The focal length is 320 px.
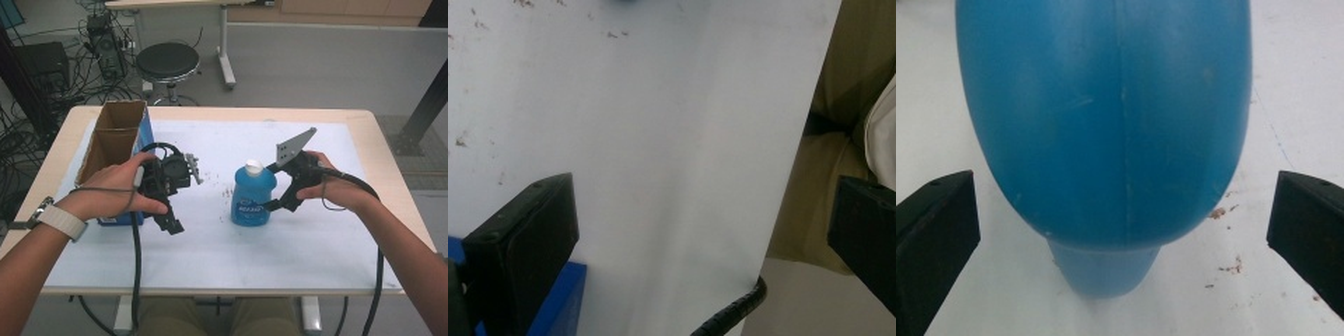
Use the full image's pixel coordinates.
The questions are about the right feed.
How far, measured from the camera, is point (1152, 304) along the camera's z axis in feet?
0.596

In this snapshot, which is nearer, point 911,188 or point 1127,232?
point 1127,232

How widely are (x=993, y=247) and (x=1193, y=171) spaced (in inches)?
6.82

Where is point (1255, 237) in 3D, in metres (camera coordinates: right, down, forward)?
(0.083, 0.043, 0.203)

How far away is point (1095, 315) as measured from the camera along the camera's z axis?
17.7 cm

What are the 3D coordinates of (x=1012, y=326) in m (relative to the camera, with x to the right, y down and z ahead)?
(-0.060, 0.088, 0.171)

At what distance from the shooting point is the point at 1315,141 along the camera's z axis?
0.236 metres

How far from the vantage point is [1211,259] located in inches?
7.68

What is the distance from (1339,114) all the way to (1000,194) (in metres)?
0.251

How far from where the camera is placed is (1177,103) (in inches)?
1.72

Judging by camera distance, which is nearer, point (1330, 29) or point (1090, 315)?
point (1090, 315)

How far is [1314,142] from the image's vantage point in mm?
236

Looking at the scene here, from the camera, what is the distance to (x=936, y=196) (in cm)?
7.2

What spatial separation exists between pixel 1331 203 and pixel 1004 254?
0.168 m

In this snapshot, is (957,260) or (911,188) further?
(911,188)

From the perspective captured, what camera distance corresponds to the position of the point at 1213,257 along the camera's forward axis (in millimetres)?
195

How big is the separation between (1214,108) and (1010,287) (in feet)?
0.566

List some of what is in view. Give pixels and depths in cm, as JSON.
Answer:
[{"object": "bottle", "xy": [1105, 122], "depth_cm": 4.3}]
